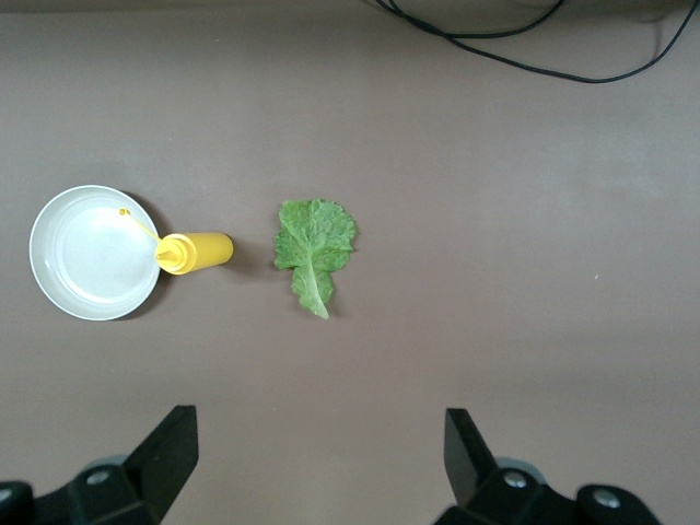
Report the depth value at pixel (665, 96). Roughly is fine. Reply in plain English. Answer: Pixel (665, 96) has a depth from the camera of 23 inches.
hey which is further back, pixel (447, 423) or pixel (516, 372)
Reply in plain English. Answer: In this photo, of pixel (447, 423) and pixel (516, 372), the more distant one is pixel (516, 372).
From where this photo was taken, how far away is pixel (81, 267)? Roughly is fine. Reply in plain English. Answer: Pixel (81, 267) appears at a camera distance of 25 inches.
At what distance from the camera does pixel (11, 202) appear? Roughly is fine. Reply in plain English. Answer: The picture puts pixel (11, 202) at a depth of 25 inches.
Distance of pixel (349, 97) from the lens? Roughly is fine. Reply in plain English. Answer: Pixel (349, 97) has a depth from the camera of 24 inches.
